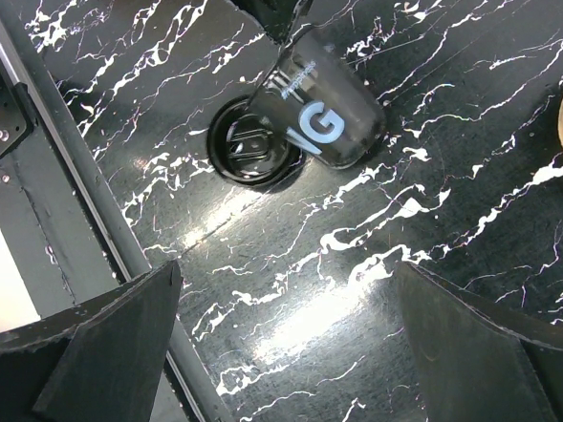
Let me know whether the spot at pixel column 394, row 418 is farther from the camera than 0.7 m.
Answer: No
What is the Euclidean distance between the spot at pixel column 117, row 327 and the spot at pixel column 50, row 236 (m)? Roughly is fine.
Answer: 0.42 m
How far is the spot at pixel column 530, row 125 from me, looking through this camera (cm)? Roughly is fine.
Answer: 30 cm
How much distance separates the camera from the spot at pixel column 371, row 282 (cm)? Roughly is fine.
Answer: 33 cm
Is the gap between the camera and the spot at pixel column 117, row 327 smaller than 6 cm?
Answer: No
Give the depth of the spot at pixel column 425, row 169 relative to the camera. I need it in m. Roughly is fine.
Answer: 0.32 m
